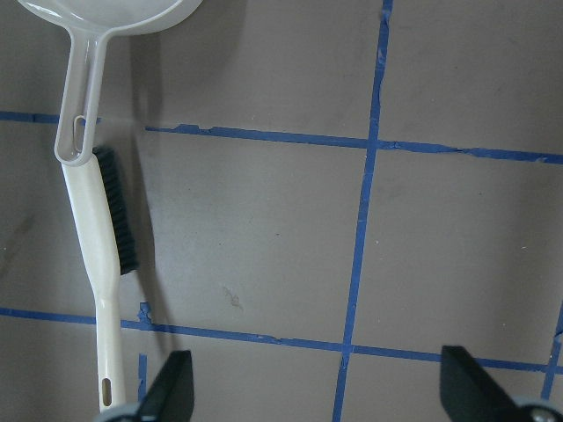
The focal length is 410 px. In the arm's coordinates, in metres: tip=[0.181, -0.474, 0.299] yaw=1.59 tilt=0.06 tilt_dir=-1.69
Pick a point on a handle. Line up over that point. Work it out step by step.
Handle: at (84, 70)
Going straight down, the gripper lands at: (311, 234)
Error right in the picture ≈ -0.209 m
Error up in the picture ≈ 0.170 m
Picture right, in the arm's axes = (cos(yaw), sin(yaw)) = (cos(1.59), sin(1.59)) = (-0.019, 1.000)
Picture up, in the arm's axes = (-sin(yaw), cos(yaw)) = (-1.000, -0.019)
Move = error right * picture right + error up * picture up = -0.209 * (-0.019, 1.000) + 0.170 * (-1.000, -0.019) = (-0.166, -0.212) m
Target = tip + move = (0.181, -0.474) + (-0.166, -0.212) = (0.015, -0.686) m
Length of the move = sqrt((-0.166)^2 + (-0.212)^2) = 0.269 m
Lined up before the move (within 0.02 m)? 0.269 >= 0.02, so no
